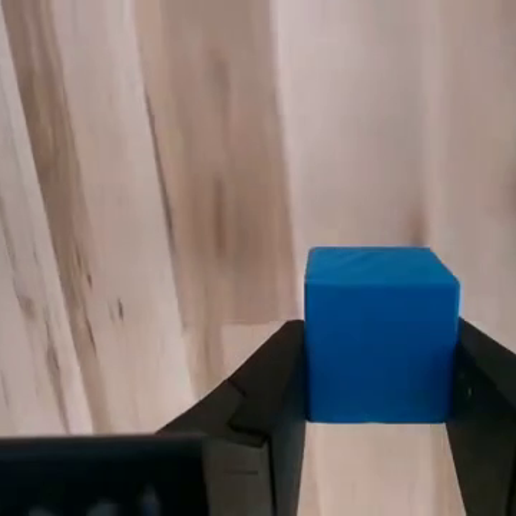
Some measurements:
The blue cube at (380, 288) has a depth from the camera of 3.4 in.
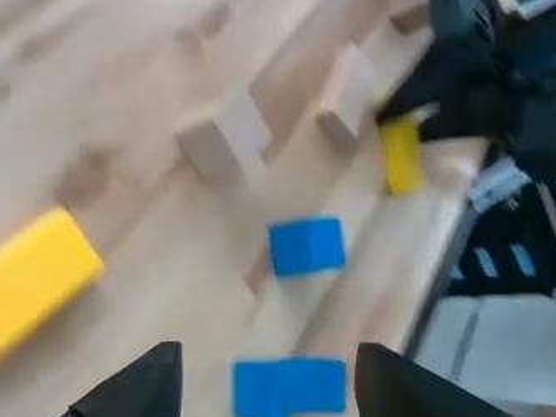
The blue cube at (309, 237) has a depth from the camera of 11.9 in.
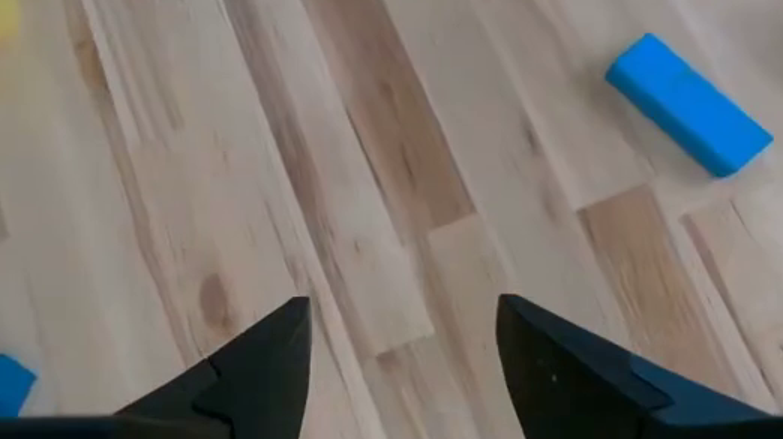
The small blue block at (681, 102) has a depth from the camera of 9.0 in.
